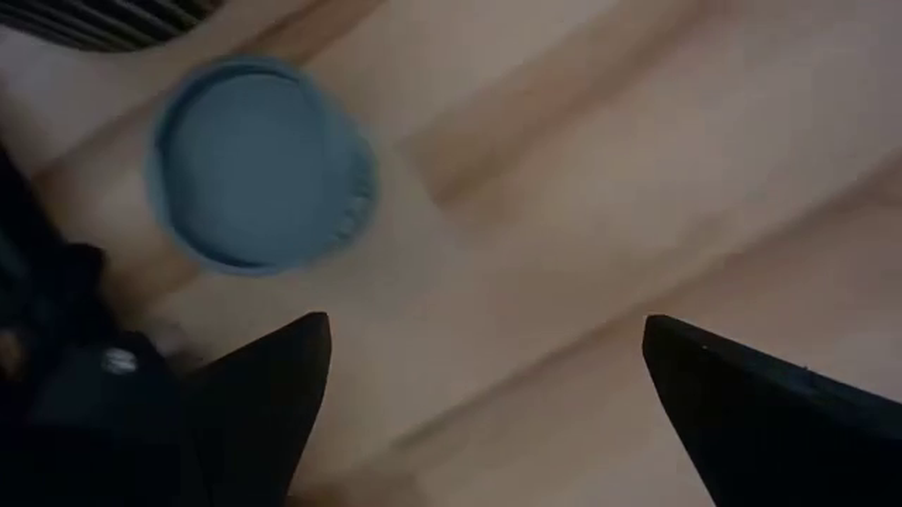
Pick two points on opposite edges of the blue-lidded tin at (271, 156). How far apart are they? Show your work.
Physical span ≈ 6.2 cm
Edge pixels: (186, 242), (329, 99)
Apparent span = √((329 − 186)² + (242 − 99)²) = 202 px
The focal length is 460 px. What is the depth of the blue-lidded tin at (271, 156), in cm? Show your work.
Depth = focal length × physical span ÷ apparent span = 460 × 6.2 ÷ 202 = 14.1 cm
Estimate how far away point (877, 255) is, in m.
0.163
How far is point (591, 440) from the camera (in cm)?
17.5
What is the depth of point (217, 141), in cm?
13.5
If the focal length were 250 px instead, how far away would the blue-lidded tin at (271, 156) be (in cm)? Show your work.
Depth = focal length × physical span ÷ apparent span = 250 × 6.2 ÷ 202 = 7.7 cm
